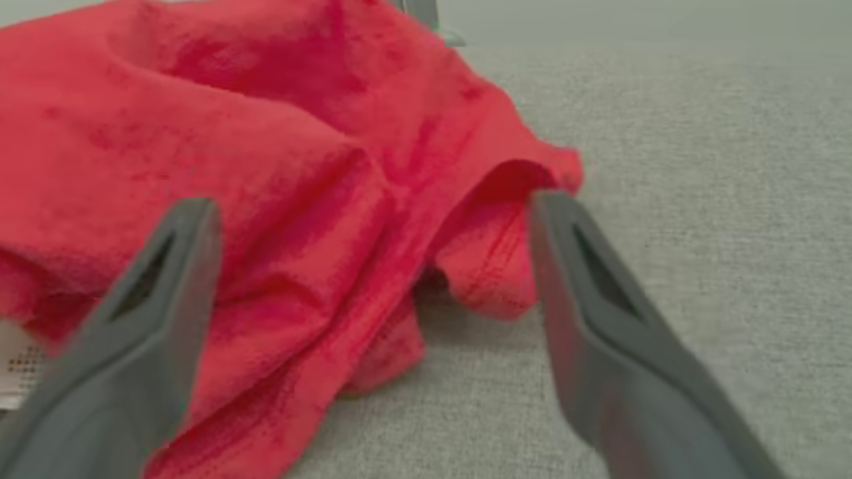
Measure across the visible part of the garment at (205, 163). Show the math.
True span ≈ 14.8 cm
Endpoints: (69, 11), (397, 377)
Span in the image = √((397 − 69)² + (377 − 11)²) = 491 px
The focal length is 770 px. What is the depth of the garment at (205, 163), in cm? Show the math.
Distance from the camera = focal length × true span ÷ span in the image = 770 × 14.8 ÷ 491 = 23.2 cm
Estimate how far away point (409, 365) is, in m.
0.220
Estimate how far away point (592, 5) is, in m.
0.686
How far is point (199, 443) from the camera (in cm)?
20.5
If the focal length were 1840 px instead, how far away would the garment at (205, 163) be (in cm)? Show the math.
Distance from the camera = focal length × true span ÷ span in the image = 1840 × 14.8 ÷ 491 = 55.5 cm
